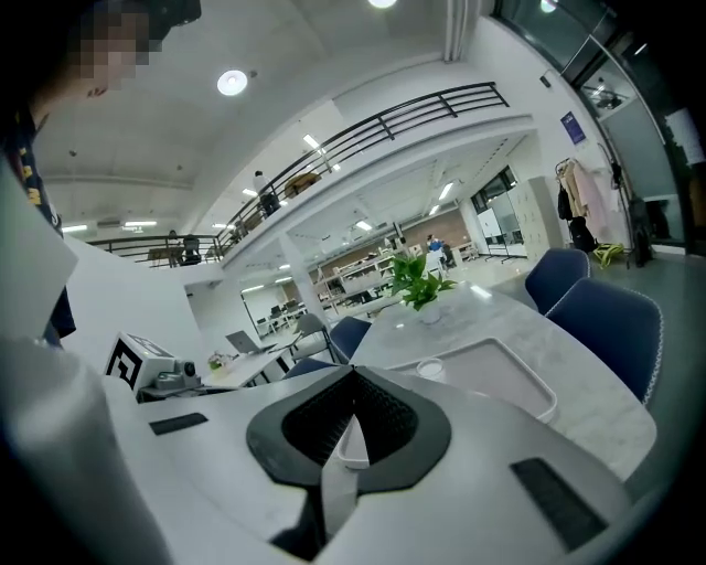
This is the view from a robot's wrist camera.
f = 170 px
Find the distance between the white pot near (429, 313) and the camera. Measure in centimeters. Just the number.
65
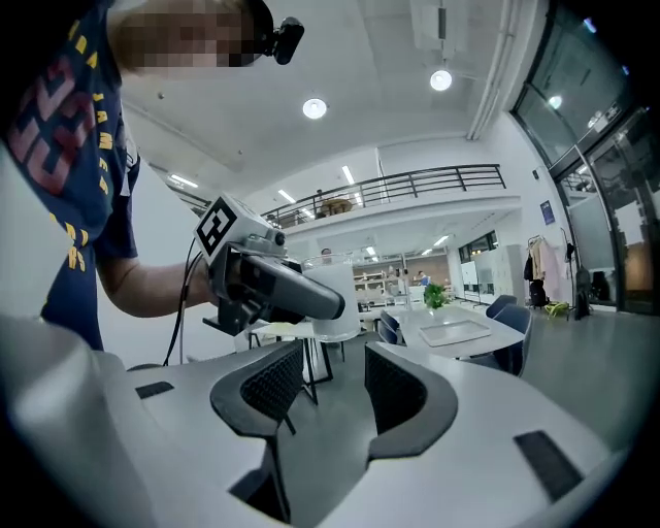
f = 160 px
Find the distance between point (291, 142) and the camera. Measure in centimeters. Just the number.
394
